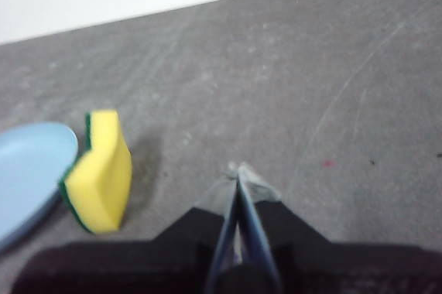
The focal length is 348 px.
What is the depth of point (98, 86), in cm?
55.6
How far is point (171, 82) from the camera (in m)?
0.51
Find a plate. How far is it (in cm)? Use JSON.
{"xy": [19, 179], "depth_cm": 39.3}
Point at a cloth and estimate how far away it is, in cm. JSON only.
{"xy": [101, 173], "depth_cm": 28.5}
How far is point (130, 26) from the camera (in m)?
0.77
